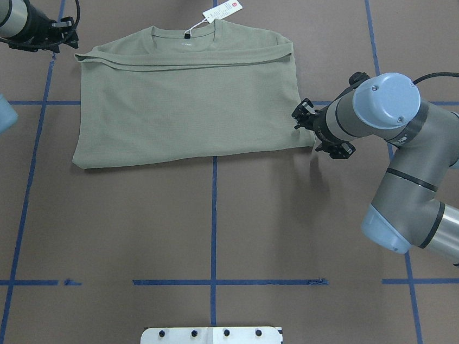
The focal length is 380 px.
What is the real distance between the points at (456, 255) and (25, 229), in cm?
78.3
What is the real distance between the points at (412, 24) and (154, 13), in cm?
66.8
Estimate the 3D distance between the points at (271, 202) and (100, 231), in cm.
36.5
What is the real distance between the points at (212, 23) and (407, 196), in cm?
65.1
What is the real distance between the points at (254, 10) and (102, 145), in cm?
52.4
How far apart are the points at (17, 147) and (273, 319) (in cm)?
66.4
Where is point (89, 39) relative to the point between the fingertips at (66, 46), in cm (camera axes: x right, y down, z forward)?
-0.2, -5.6, 14.2
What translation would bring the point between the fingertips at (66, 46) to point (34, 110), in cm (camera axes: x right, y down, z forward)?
-10.4, 13.0, 7.3
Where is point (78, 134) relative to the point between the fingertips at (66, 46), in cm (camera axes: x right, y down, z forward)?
1.0, 18.7, 4.3
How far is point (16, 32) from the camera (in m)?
0.62
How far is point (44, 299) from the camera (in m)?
0.74
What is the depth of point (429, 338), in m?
0.73
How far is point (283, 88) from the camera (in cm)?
89.0
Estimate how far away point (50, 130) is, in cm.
86.8
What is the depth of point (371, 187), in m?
0.83
